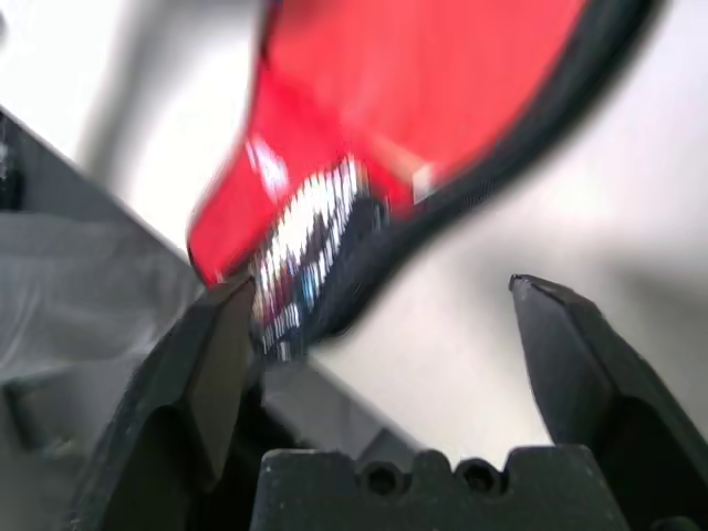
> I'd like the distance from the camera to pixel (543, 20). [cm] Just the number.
15
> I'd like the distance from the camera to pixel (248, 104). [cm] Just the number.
26
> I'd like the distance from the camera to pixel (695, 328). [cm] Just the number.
14
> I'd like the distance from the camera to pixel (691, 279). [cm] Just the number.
14
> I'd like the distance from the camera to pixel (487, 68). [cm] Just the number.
17
